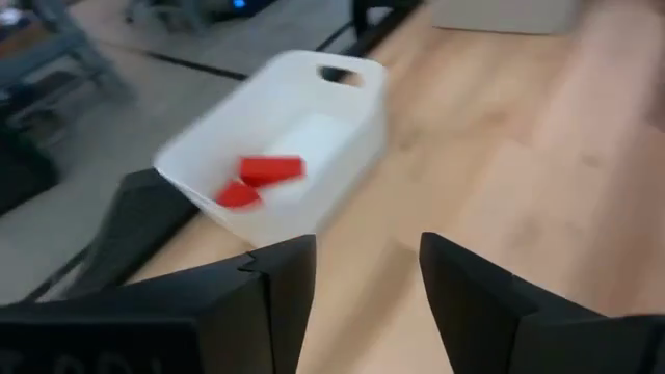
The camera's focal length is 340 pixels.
**Question:** Checking: how far is the point at 567,112 from my camera right now? Measure in mm.
**Answer:** 331

**Question:** How far from the camera would you say the point at 490,30 is? Measure in mm.
**Answer:** 455

**Question:** Along the viewing direction, how far away is the point at 524,159? Measure in mm.
**Answer:** 307

**Question:** The point at 554,112 nearer to the lens than the point at 206,23? Yes or no?
**Answer:** Yes

